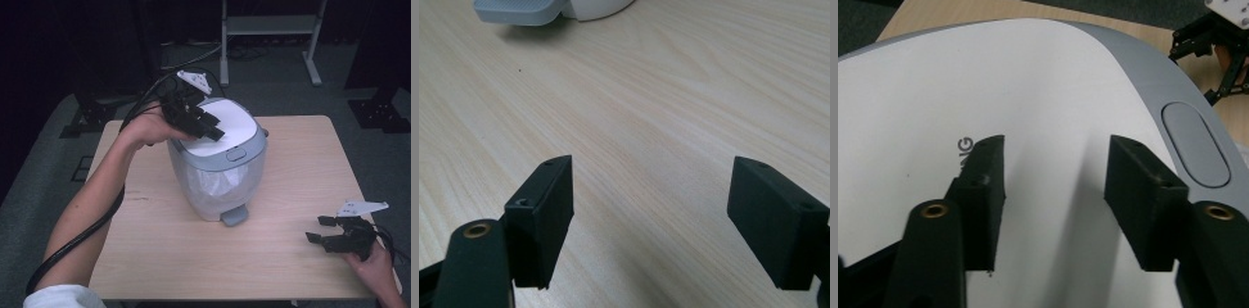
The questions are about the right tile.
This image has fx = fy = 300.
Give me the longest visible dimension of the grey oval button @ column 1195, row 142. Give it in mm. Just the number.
41

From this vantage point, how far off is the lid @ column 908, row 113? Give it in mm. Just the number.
137

